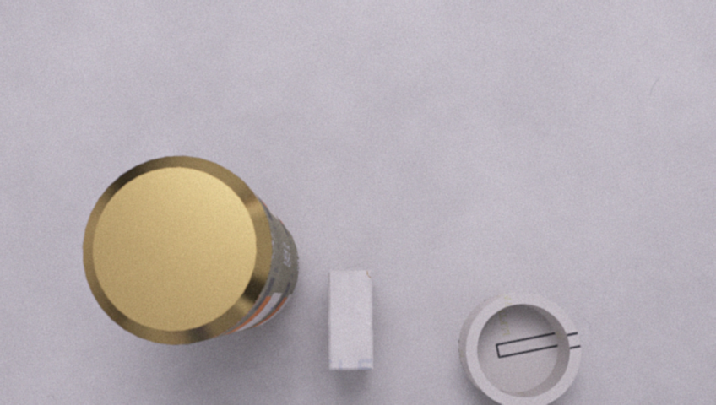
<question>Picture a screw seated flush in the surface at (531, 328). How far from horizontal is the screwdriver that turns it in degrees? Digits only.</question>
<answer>90</answer>
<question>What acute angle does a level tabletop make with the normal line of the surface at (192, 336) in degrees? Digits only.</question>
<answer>45</answer>
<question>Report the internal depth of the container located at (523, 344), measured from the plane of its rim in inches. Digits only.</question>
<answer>0.8</answer>
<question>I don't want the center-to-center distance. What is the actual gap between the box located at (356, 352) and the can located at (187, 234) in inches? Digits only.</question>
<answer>0.5</answer>
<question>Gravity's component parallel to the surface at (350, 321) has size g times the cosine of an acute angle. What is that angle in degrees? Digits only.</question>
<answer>90</answer>
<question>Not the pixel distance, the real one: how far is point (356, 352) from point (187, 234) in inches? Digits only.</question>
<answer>4.0</answer>
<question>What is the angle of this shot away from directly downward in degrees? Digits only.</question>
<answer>6</answer>
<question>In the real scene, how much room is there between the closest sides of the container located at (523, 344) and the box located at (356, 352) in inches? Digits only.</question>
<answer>1.4</answer>
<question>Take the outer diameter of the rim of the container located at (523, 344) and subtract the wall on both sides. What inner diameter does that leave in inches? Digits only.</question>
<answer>1.4</answer>
